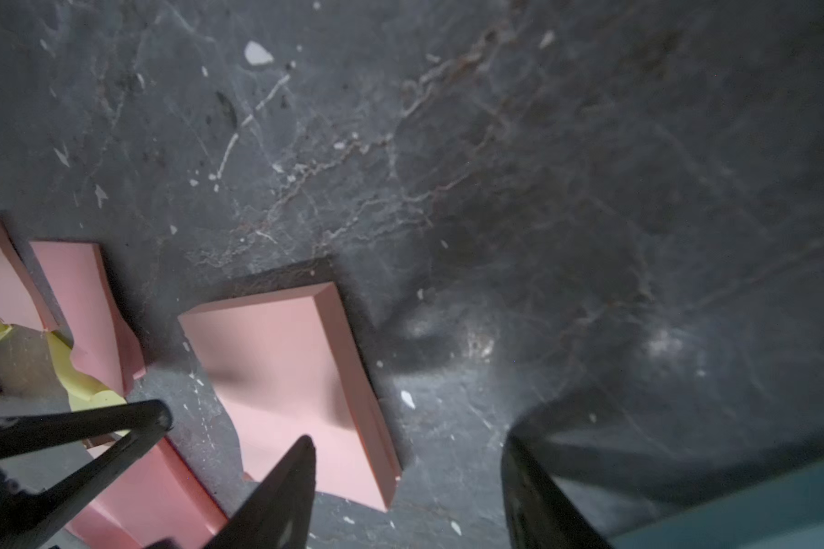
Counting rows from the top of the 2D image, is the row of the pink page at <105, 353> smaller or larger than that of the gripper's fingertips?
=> smaller
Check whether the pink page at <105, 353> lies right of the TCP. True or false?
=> false
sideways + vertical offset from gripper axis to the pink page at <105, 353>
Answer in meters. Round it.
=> 0.17 left / 0.03 down
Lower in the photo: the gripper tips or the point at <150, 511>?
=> the point at <150, 511>
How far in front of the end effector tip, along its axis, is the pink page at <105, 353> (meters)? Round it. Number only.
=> 0.07
